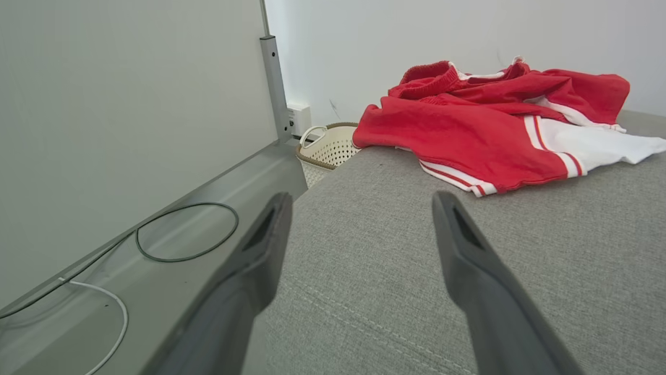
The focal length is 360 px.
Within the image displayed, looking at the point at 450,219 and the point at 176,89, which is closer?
the point at 450,219

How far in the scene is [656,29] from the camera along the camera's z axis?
0.50 metres

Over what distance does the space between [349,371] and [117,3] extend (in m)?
0.69

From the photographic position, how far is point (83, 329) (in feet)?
1.94

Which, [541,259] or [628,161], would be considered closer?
[541,259]

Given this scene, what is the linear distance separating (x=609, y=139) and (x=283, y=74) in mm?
915

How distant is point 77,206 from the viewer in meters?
0.64

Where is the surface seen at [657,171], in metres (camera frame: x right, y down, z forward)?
(0.277, -0.013, 0.277)

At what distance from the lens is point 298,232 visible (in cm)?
29.6

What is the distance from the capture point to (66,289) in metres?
0.67

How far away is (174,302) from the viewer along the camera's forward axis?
618 mm

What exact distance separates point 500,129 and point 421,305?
0.597 ft

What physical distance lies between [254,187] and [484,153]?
711mm

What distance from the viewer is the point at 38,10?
51.8 centimetres

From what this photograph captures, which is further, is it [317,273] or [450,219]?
[317,273]

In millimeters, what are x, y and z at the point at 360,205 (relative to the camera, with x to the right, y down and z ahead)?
(24, 16, 316)

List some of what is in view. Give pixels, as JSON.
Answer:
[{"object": "black cable", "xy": [231, 221]}]

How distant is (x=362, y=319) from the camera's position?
8.73 inches
